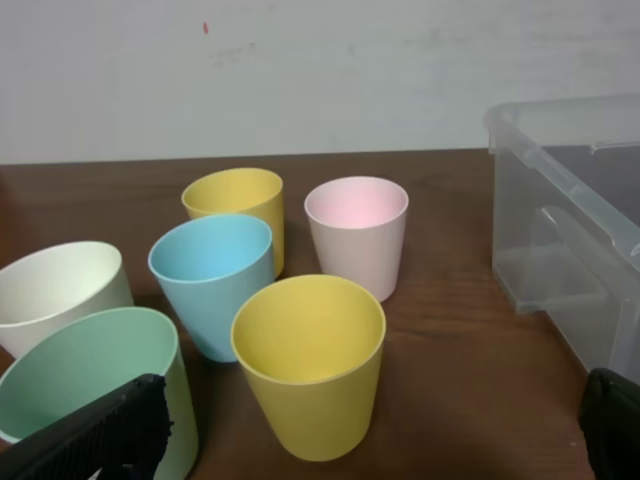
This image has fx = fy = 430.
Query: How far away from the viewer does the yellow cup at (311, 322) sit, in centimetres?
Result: That's 25.2cm.
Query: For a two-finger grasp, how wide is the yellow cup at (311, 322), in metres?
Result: About 0.068m, judging by the image.
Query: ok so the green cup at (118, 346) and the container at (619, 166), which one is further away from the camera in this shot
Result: I think the container.
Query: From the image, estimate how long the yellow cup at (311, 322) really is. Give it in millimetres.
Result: It comes to about 98mm.
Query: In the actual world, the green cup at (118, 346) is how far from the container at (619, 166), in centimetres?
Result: I'd say 38.1cm.
